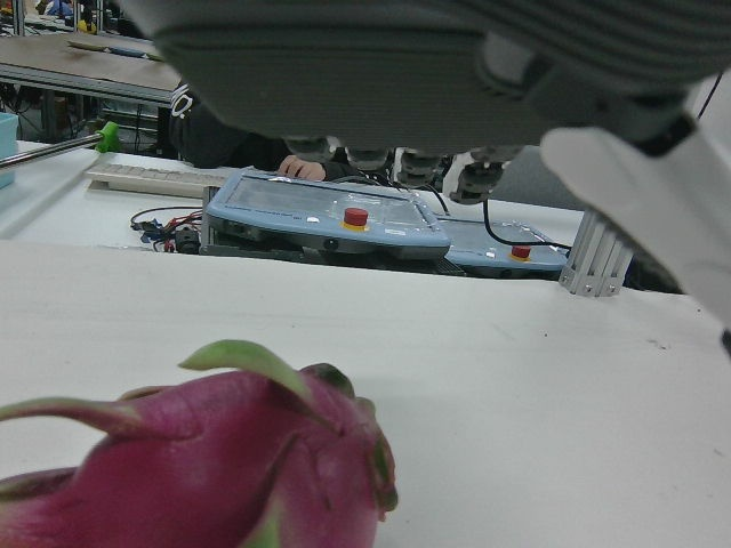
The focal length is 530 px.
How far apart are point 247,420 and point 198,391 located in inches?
0.73

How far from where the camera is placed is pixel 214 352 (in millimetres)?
176

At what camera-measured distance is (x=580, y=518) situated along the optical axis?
29.6 centimetres

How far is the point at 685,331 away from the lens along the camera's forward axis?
0.566 meters

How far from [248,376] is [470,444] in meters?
0.215

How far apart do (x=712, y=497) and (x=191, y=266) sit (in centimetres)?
44.0

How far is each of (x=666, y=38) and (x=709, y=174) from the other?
22mm

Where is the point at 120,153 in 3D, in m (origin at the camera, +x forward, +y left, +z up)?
(1.157, 0.541, 0.259)

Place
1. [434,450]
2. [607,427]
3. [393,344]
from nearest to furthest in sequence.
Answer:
1. [434,450]
2. [607,427]
3. [393,344]

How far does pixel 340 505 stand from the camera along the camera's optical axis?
0.155m

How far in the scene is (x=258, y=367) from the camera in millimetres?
165

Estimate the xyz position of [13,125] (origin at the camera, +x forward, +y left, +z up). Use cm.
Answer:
(81.5, 54.9, 22.7)

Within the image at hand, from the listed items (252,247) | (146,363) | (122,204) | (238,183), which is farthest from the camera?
(122,204)

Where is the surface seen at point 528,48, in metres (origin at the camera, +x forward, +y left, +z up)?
(0.068, -0.021, 0.029)

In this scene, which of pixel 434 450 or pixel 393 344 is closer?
pixel 434 450

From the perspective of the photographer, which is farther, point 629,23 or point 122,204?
point 122,204

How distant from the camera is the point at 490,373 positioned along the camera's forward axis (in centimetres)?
41.9

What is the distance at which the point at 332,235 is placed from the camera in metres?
0.608

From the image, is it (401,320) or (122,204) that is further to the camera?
(122,204)

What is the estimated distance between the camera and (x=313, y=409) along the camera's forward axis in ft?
0.545

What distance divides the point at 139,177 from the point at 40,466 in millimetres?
735

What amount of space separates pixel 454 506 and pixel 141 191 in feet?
2.662

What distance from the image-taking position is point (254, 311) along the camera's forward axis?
440 millimetres
